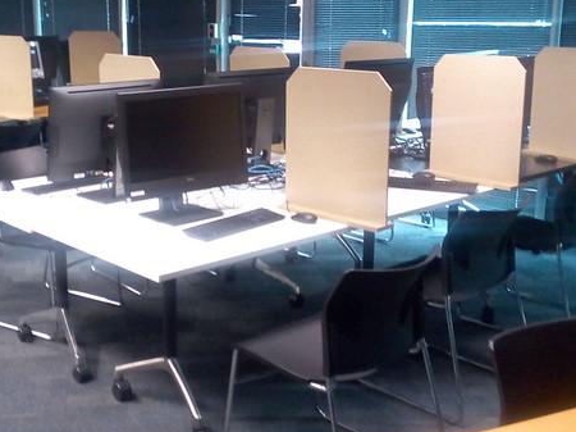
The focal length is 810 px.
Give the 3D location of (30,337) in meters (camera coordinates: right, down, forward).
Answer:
(-1.17, 0.55, 3.58)

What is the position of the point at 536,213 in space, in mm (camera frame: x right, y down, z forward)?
(1611, -20, 5488)

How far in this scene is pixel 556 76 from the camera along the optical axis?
410cm

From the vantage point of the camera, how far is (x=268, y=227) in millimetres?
2896

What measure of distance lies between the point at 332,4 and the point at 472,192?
11.0ft

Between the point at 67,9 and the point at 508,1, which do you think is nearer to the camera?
the point at 508,1

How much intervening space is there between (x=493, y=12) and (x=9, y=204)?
367cm

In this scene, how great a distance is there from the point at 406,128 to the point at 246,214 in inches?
86.6

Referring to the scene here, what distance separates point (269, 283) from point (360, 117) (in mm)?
1781

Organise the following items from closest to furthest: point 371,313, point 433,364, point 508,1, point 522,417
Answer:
point 522,417 < point 371,313 < point 433,364 < point 508,1

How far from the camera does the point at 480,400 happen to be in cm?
323

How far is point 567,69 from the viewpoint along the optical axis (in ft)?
13.3

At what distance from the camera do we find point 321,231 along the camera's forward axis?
287 cm

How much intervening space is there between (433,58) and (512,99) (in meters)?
2.51

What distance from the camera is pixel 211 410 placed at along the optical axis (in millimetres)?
3028

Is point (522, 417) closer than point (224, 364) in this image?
Yes

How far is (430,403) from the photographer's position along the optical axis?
3179 mm

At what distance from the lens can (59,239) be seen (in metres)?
2.72

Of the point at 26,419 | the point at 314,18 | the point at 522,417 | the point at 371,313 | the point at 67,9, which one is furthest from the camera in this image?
the point at 67,9

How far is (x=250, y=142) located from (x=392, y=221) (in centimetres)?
96

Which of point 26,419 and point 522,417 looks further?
point 26,419

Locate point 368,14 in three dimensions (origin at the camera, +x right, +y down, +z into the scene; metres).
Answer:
(0.60, -1.53, 6.22)

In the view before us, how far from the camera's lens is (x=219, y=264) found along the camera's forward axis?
98.8 inches
